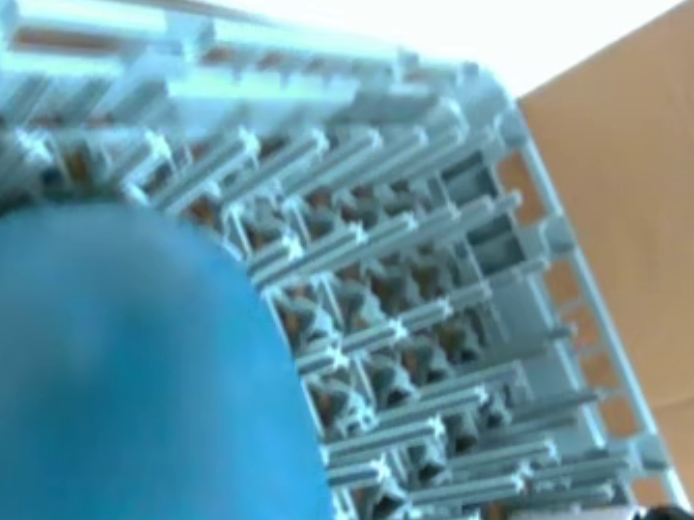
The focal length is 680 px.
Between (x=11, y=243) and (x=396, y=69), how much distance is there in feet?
1.032

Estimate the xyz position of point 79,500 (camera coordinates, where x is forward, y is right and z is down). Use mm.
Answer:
(147, -61, 55)

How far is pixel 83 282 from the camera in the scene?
0.170 m

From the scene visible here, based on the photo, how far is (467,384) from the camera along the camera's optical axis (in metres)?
0.515

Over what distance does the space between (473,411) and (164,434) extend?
0.378 meters

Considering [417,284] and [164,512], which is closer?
[164,512]

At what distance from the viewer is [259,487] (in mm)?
185

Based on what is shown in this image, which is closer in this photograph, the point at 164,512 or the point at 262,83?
the point at 164,512

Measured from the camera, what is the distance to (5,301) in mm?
161

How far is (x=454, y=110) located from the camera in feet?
1.727

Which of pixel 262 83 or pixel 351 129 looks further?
pixel 351 129

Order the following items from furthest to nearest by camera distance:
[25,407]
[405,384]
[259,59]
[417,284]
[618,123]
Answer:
[618,123]
[417,284]
[405,384]
[259,59]
[25,407]

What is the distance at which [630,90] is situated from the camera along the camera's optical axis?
76.4 cm

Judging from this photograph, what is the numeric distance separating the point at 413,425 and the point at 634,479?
231mm

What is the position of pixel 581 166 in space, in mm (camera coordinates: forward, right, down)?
(789, 267, -106)

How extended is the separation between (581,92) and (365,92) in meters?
0.442

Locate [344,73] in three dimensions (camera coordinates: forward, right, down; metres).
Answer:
(0.411, -0.002, -0.111)

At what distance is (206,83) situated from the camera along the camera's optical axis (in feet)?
1.173

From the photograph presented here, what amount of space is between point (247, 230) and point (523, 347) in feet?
0.859

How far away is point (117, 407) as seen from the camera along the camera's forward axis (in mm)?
159

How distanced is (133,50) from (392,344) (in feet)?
0.837

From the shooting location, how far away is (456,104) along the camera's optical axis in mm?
524

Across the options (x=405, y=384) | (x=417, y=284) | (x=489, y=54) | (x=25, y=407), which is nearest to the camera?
(x=25, y=407)
